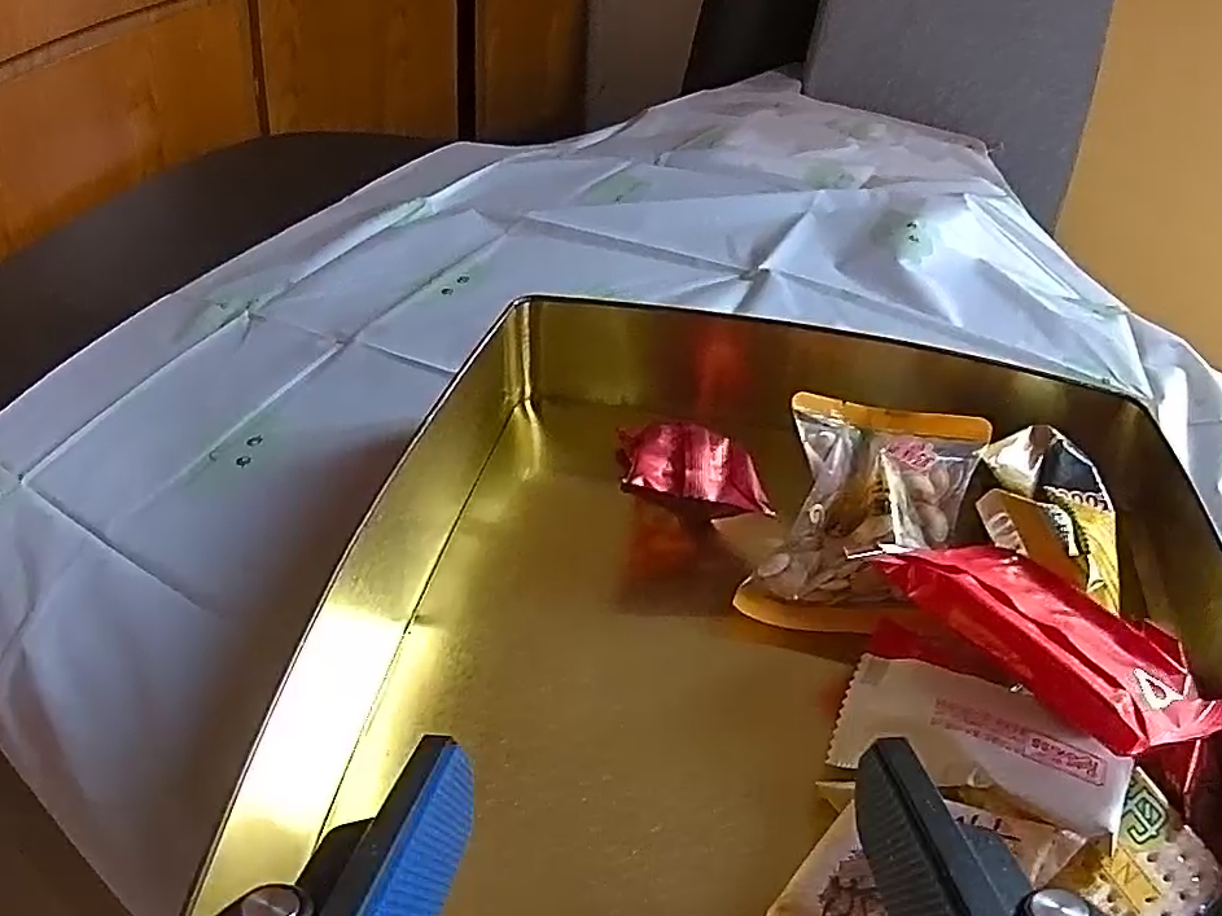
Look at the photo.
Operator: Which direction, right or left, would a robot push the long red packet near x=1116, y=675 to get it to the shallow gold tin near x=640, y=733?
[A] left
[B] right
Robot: [A] left
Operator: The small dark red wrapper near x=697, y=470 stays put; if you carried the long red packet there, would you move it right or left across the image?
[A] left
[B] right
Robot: [A] left
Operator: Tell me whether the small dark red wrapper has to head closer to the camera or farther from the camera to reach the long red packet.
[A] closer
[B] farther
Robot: [A] closer
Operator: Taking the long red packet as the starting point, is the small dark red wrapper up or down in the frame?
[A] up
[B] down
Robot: [A] up
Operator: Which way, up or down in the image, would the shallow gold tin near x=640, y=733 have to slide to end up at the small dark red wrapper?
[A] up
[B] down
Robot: [A] up
